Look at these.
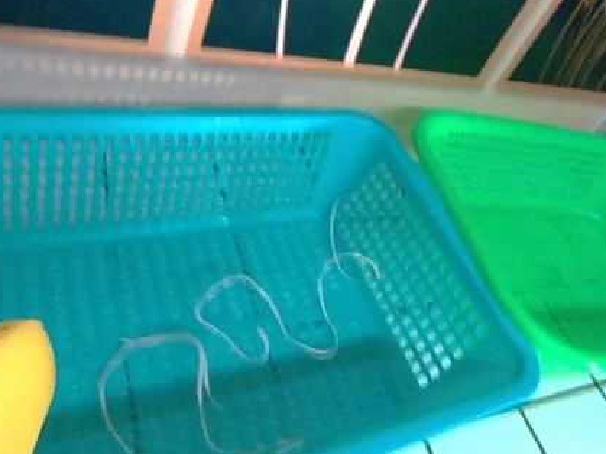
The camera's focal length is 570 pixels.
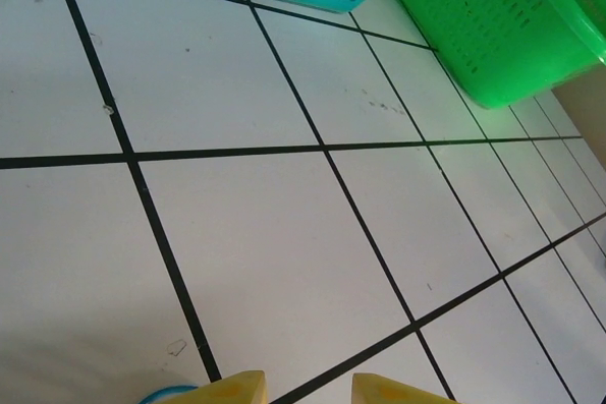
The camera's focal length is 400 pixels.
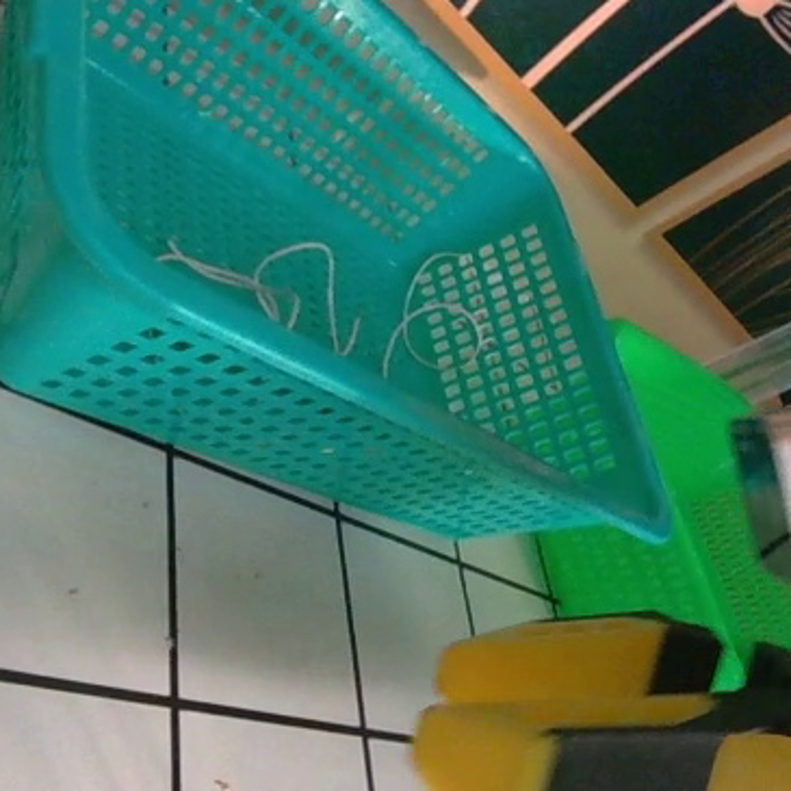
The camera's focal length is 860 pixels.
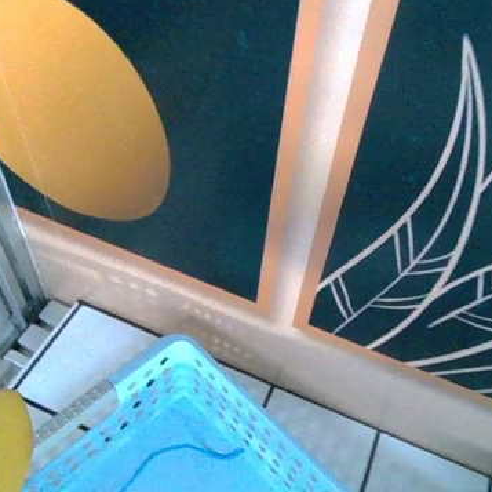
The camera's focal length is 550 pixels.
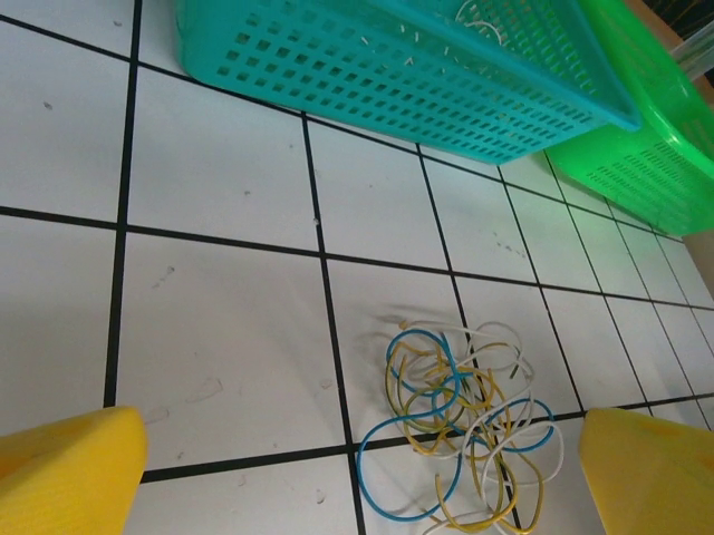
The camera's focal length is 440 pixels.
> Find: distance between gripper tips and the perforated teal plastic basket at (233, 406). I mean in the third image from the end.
20.6 cm
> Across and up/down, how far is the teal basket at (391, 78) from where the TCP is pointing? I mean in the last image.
Right: 1.8 cm, up: 5.9 cm
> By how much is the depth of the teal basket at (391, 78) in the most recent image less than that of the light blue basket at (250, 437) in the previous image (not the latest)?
16.8 cm
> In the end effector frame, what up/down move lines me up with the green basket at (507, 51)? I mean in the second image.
Up: 7.0 cm
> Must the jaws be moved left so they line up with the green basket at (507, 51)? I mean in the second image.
No
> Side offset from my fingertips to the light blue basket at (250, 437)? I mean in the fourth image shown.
Left: 3.3 cm
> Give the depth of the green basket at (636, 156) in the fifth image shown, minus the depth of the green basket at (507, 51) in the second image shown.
7.9 cm
